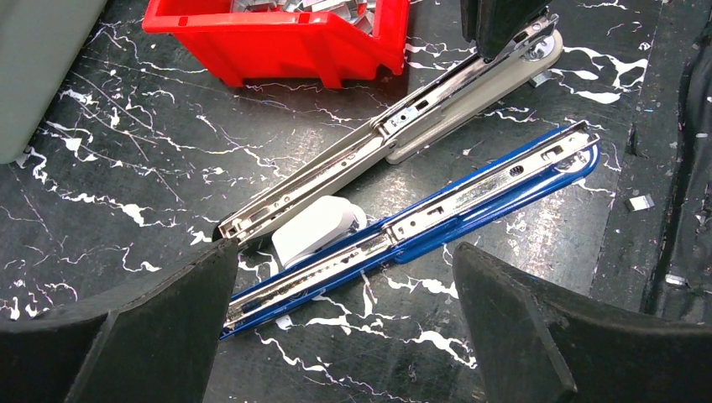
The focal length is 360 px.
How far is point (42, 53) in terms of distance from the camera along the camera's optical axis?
1.097ft

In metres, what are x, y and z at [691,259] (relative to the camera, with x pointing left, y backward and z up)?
(-0.207, -0.217, -0.033)

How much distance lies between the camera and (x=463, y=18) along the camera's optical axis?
210 mm

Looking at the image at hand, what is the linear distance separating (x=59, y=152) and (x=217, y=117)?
0.170 metres

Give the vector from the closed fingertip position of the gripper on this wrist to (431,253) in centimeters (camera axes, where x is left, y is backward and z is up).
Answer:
(-5.9, -9.8, -1.5)

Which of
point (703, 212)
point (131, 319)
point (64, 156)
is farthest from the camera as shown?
point (64, 156)

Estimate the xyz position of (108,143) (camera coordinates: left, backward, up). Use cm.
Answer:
(22.5, -33.6, 5.7)

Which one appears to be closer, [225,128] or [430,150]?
[430,150]

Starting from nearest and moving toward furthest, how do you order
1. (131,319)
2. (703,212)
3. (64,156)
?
(131,319), (703,212), (64,156)

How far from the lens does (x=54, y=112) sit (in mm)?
362

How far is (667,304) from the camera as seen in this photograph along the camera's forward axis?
215 mm

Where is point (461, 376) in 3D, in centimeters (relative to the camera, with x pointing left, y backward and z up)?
(-7.0, -22.5, -10.7)

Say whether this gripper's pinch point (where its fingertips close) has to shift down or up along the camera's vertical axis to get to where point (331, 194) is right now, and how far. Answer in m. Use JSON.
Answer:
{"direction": "up", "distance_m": 0.025}

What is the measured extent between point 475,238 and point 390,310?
0.075 m

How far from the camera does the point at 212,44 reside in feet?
0.866

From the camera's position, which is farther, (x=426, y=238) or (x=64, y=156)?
(x=64, y=156)

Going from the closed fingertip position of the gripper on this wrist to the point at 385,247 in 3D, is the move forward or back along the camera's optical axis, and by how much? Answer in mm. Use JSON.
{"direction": "forward", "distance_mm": 82}

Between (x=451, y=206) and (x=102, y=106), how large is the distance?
0.342 metres

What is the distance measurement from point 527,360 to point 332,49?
0.223 metres

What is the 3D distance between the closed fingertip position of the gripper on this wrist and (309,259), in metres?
0.096

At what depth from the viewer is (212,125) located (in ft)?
1.032

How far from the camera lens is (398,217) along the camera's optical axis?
0.231 m

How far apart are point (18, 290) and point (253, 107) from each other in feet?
0.870

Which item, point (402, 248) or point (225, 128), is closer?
point (402, 248)

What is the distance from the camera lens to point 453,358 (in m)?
0.229

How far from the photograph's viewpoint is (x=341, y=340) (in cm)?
24.7

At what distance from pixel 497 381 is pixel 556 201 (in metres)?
0.171
